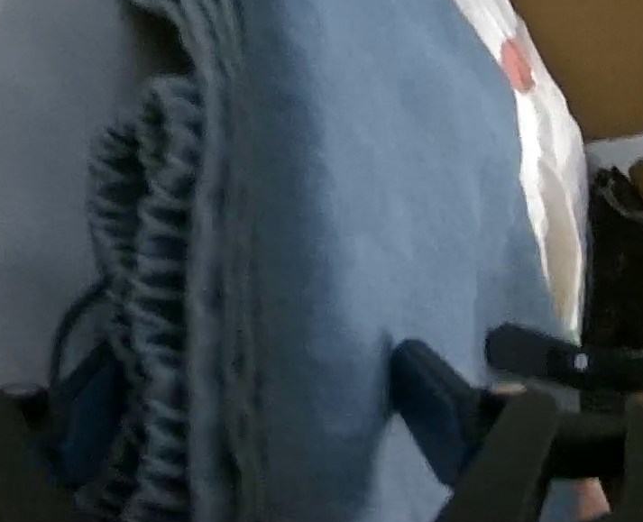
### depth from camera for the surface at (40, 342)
5.1 inches

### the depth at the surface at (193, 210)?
4.9 inches

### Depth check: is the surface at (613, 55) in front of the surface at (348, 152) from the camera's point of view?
Nope

